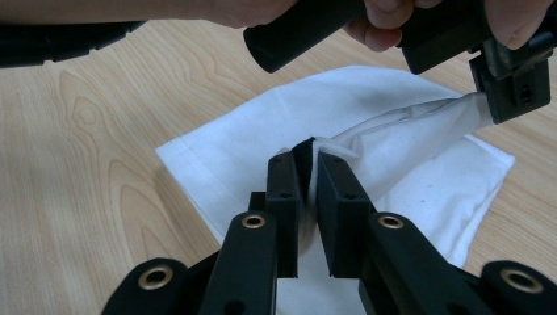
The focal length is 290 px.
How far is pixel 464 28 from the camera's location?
4.34 inches

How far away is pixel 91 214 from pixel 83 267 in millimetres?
35

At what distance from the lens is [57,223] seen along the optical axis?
177 mm

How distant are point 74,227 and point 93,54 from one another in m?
0.221

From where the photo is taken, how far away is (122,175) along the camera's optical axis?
0.659 ft

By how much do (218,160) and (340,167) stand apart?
0.123 metres

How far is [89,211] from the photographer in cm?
18.2

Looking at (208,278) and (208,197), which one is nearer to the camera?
(208,278)

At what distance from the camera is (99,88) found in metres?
0.269

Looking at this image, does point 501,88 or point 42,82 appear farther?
point 42,82

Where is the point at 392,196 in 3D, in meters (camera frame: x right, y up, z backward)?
(0.073, -0.024, -0.182)

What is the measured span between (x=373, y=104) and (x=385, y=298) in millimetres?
201

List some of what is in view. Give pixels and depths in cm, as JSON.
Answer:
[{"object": "white cloth", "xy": [276, 131], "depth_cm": 22.0}]

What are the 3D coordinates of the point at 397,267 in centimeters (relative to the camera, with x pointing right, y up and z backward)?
(2.4, -2.2, -5.6)

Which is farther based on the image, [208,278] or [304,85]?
[304,85]

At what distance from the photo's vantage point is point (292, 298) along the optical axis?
0.136m

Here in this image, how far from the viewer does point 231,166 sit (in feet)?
0.653

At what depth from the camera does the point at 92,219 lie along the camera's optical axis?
0.178 m
